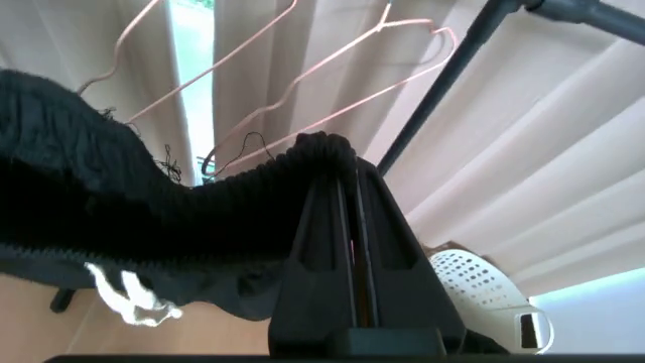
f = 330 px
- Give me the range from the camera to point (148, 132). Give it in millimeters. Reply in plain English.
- The distance between the lens and point (148, 132) is 927 mm.
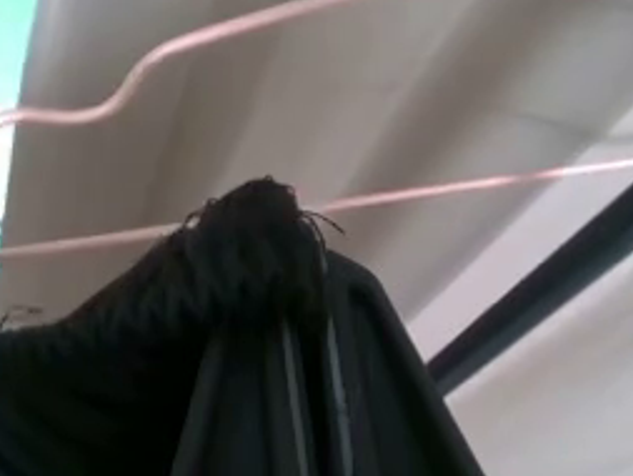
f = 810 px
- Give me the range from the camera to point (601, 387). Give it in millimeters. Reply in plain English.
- The distance between the lens and point (601, 387) is 678 mm.
